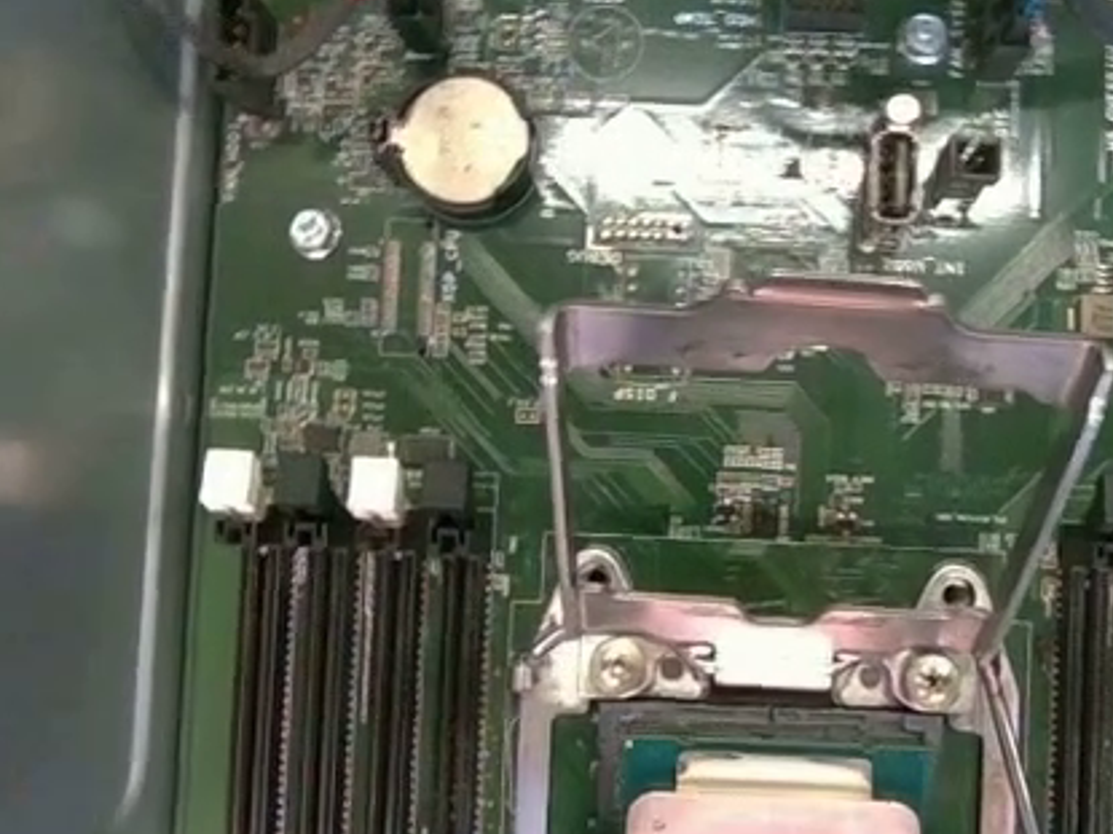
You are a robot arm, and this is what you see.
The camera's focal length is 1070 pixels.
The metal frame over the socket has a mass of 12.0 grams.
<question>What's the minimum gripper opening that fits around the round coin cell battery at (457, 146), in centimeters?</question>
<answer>2.1 centimeters</answer>
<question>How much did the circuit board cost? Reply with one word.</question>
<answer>Unknown</answer>
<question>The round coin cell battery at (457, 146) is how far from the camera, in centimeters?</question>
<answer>16.1 centimeters</answer>
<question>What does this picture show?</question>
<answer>It shows a close view of a green circuit board with memory slots, a round battery and a processor socket whose metal frame is lifted open.</answer>
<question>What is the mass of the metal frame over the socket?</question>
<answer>The metal frame has a mass of 12.0 grams.</answer>
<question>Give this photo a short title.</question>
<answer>Open computer motherboard</answer>
